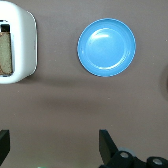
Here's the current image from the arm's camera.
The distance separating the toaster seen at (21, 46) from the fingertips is 30 centimeters.
